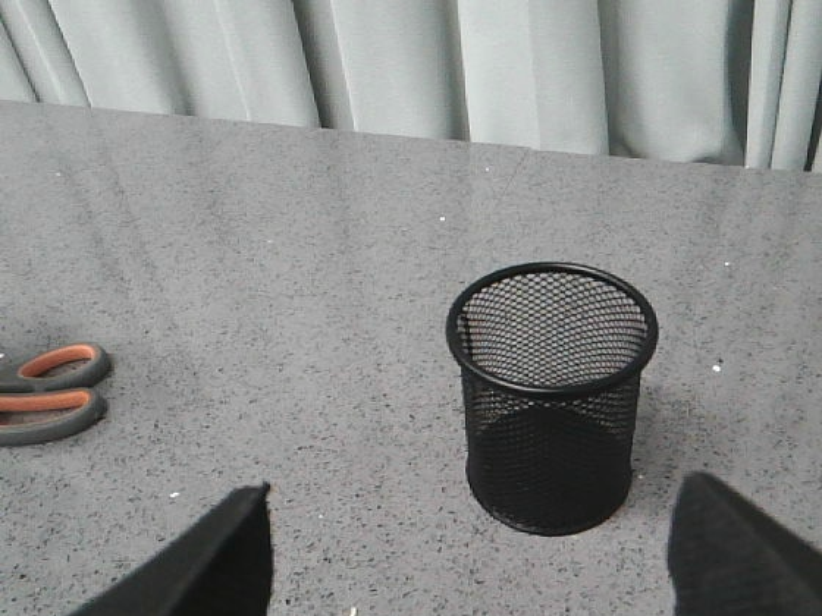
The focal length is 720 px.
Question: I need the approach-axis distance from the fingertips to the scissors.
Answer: 27.8 centimeters

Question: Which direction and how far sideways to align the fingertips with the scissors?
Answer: 24.7 centimeters to the left

